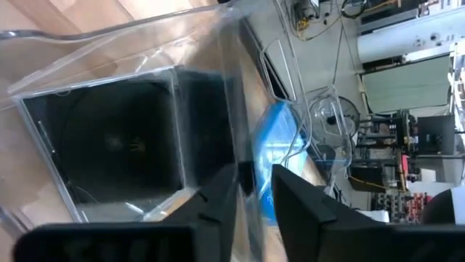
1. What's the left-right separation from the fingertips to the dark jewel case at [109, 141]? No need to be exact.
12cm left.
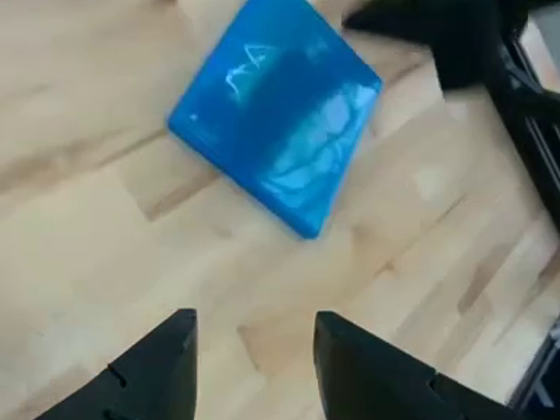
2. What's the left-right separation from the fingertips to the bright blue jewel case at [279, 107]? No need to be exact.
4cm right.
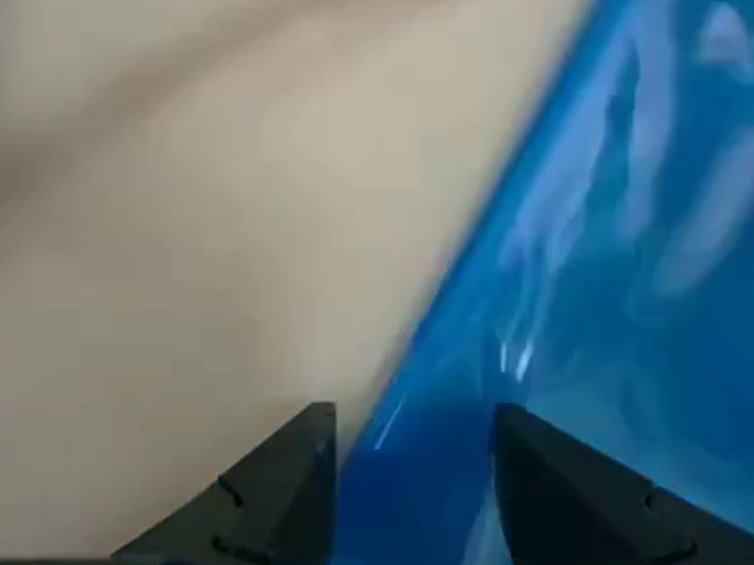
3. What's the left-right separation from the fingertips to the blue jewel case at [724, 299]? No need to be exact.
7cm right.
